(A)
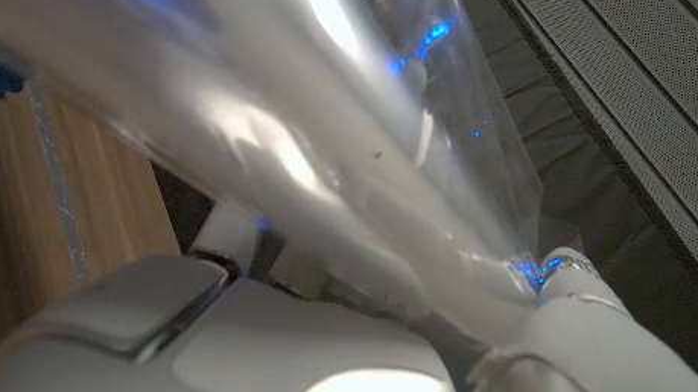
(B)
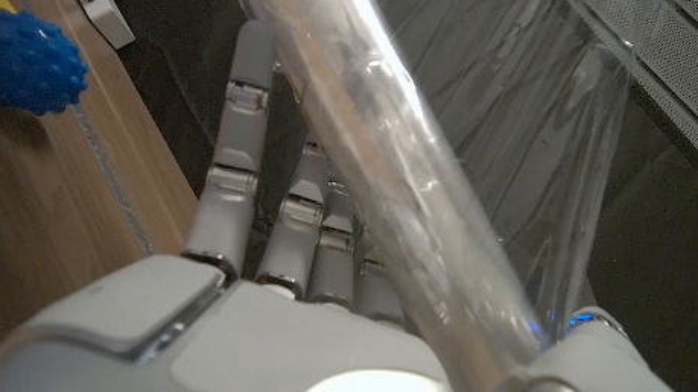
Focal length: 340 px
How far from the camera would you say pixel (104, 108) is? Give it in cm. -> 46.3 cm
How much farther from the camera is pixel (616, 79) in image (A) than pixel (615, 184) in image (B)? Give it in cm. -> 10.0 cm
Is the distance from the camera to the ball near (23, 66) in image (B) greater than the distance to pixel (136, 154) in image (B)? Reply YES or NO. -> NO
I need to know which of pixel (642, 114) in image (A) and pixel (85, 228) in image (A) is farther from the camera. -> pixel (642, 114) in image (A)
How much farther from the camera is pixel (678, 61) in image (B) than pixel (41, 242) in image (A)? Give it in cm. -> 75.0 cm
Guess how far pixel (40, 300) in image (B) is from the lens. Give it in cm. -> 18.3 cm
